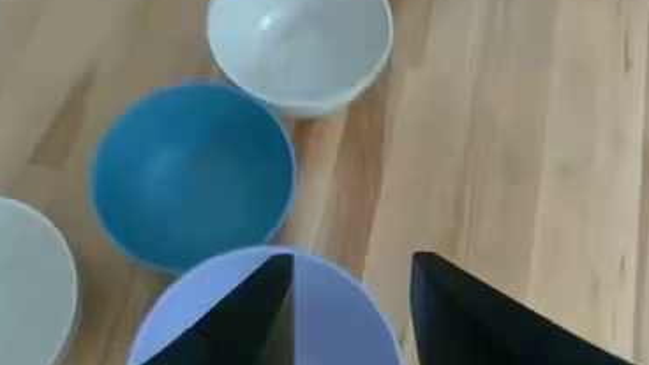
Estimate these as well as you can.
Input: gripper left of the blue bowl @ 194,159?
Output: Nope.
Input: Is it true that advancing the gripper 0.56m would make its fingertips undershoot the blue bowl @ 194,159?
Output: Nope.
